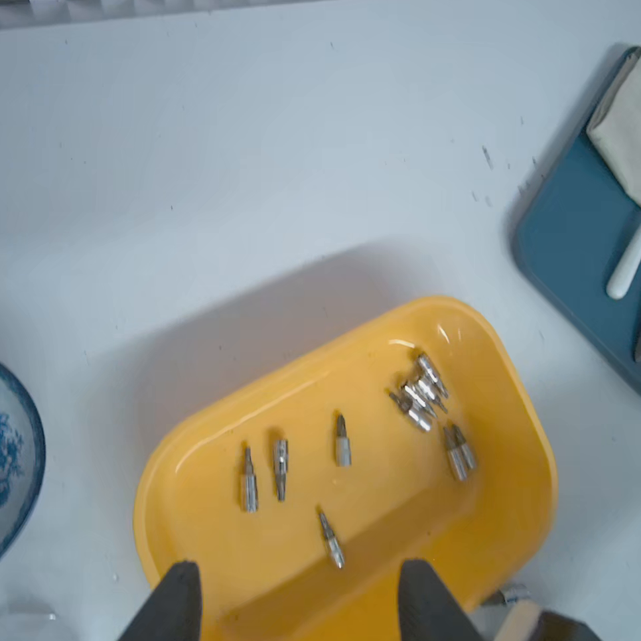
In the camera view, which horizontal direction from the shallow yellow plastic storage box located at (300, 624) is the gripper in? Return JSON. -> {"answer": "left"}
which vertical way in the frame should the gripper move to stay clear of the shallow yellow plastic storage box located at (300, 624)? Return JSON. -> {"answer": "up"}
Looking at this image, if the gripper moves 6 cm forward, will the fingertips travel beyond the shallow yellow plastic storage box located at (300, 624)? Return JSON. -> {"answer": false}
